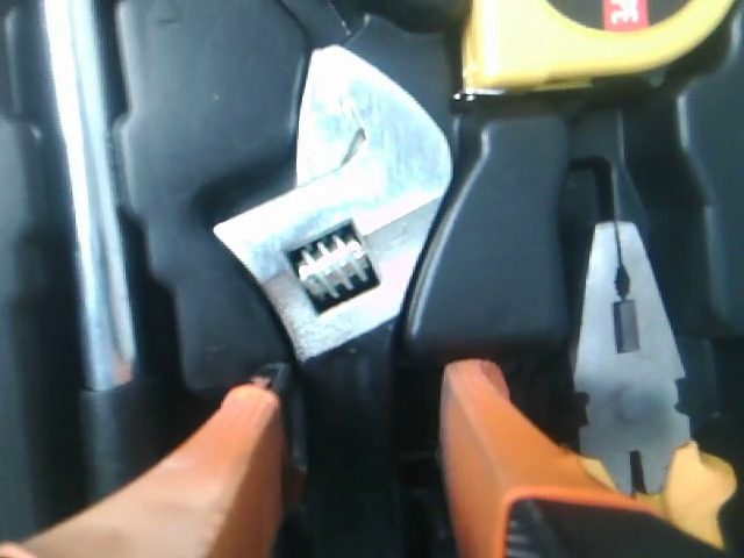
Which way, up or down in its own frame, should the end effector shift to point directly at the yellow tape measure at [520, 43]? It's up in the gripper's frame.
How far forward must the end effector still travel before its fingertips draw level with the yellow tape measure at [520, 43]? Still 1.0 centimetres.
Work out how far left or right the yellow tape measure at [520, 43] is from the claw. Should be 2.8 centimetres to the right.
